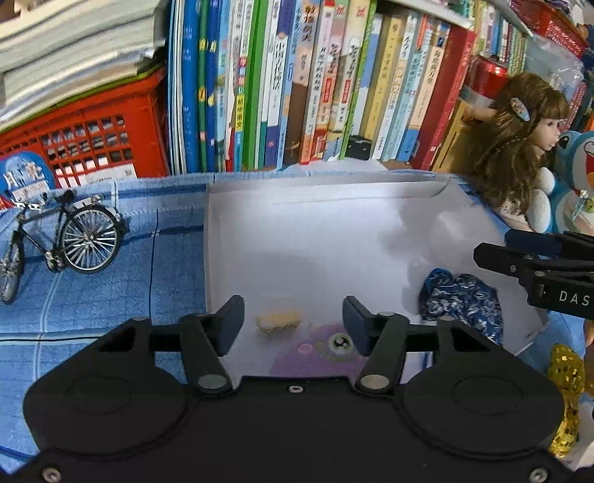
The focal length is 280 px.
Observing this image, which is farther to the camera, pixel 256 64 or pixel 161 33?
pixel 256 64

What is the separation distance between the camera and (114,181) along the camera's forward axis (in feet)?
0.766

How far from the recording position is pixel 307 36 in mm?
231

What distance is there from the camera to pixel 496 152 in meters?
0.294

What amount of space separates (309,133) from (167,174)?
17.1 centimetres

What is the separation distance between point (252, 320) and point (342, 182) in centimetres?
16.6

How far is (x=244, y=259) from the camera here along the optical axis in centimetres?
22.5

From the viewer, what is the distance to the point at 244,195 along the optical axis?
25.8cm

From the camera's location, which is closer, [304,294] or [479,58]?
[304,294]

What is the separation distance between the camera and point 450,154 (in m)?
0.363

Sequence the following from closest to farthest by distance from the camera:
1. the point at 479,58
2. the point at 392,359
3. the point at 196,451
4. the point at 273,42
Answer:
the point at 196,451 < the point at 392,359 < the point at 273,42 < the point at 479,58

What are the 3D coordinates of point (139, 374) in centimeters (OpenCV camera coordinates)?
(-4.0, 3.6, 5.6)

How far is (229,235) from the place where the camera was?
0.780 feet

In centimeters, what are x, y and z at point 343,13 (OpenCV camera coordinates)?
(5.1, -23.0, 21.8)

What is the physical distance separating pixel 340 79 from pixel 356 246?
194 mm

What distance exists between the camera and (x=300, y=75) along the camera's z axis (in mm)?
264

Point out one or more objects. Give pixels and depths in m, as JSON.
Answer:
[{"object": "model bicycle", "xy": [59, 242], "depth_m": 0.193}, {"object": "white open box", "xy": [334, 230], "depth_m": 0.254}, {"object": "red crate", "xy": [85, 138], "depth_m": 0.193}, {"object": "purple soft toy", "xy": [319, 353], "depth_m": 0.152}, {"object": "cloth", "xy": [93, 297], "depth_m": 0.183}]

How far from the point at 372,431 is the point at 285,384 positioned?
0.025 m
